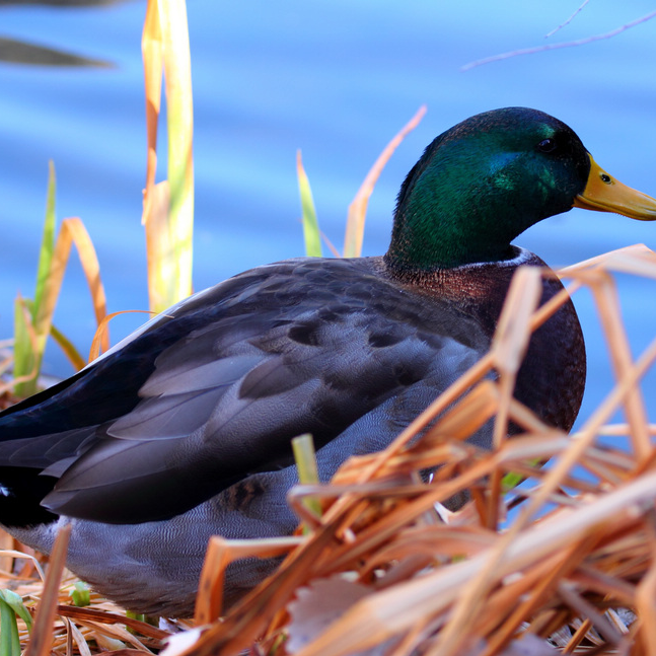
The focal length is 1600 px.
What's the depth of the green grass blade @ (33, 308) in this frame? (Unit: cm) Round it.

90 cm

